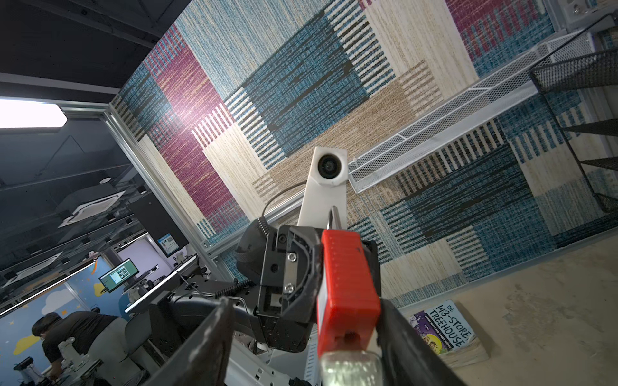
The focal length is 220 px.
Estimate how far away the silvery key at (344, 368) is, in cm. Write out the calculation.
Real size ~ 2.5 cm
Edge pixels: (320, 368), (382, 368)
Apparent size = 382 - 320 = 62 px
Depth = focal length * real size / apparent size = 220 * 2.5 / 62 = 8.9 cm
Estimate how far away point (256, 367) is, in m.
0.40
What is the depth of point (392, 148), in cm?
48.9
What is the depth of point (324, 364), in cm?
9.0
